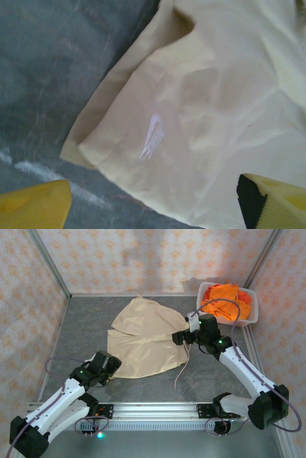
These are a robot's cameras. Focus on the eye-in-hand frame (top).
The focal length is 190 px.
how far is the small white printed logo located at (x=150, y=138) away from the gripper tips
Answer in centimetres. 5.9 centimetres
